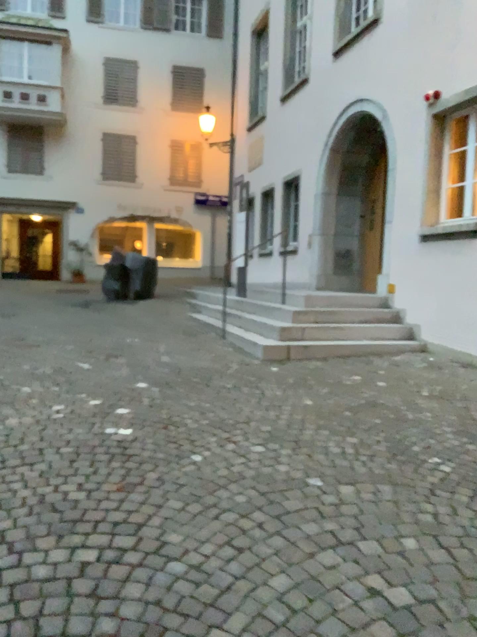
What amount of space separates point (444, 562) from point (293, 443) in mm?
1358

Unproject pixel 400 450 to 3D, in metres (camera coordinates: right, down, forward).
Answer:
(1.03, 0.88, 3.40)

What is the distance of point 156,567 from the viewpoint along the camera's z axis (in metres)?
2.18

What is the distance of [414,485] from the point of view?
2934 mm

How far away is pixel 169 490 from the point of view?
2814 mm

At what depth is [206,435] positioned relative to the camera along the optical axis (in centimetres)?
359

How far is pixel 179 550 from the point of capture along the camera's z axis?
7.53ft

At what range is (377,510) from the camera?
2.65 metres

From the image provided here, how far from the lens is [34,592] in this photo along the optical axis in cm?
200

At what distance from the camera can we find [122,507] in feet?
8.60

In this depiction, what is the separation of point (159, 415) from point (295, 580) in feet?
6.61

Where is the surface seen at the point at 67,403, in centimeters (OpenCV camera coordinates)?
(-132, 71, 415)

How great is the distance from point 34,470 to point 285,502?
1.42 meters

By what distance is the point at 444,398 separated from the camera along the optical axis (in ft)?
14.7

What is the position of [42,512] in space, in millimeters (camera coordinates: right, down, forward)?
(-936, 962, 2561)

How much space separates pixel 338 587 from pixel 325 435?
1.58 metres
